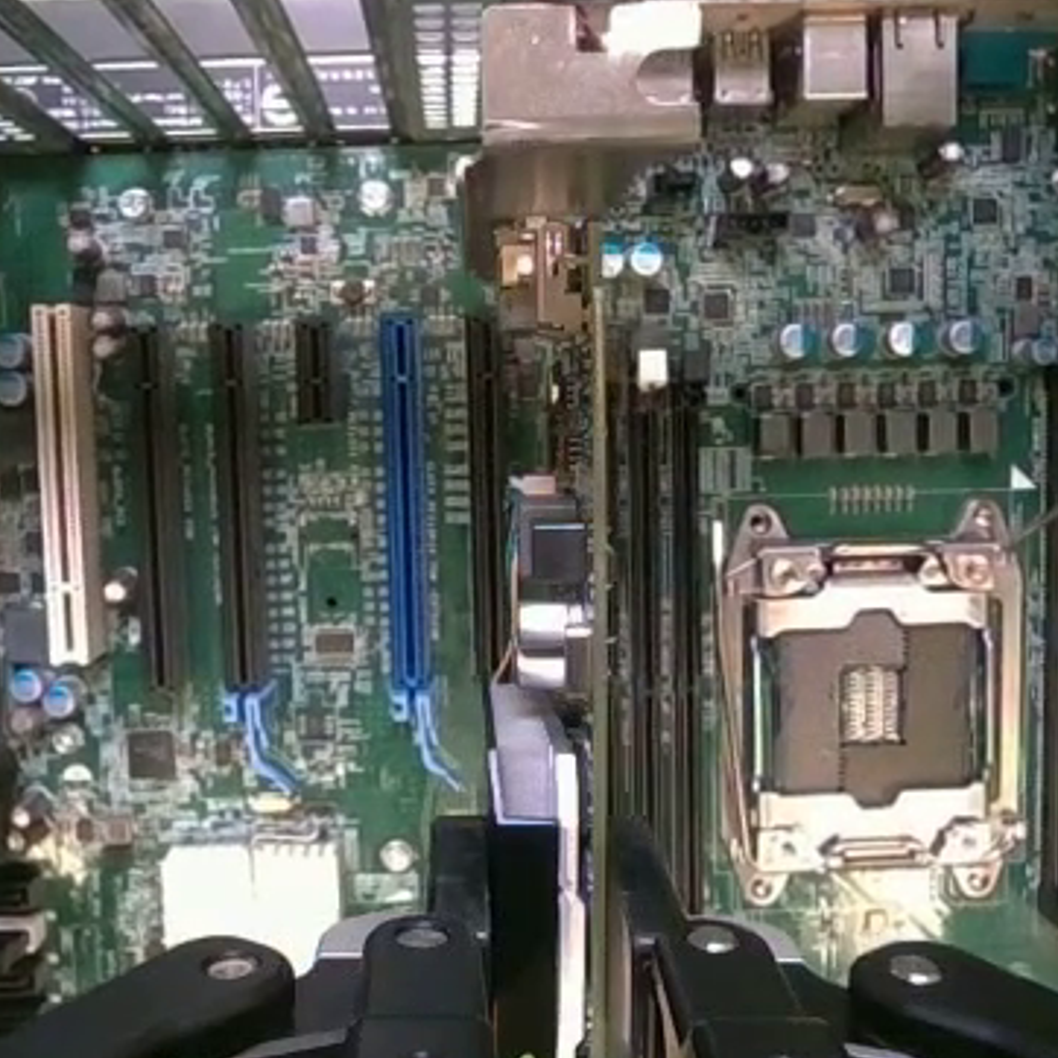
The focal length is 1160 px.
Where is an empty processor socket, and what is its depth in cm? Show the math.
Pixel: (857, 691)
Opposite edges: (867, 542), (874, 867)
Size in pixels = sqrt((874 - 867)**2 + (867 - 542)**2) = 325 px
True size ~ 8.2 cm
Distance from the camera = focal length * true size / size in pixels = 1160 * 8.2 / 325 = 29.3 cm
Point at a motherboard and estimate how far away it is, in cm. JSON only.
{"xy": [311, 580], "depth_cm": 28.6}
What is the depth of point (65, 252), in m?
0.278
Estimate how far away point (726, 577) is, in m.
0.285
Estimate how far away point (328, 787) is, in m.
0.291
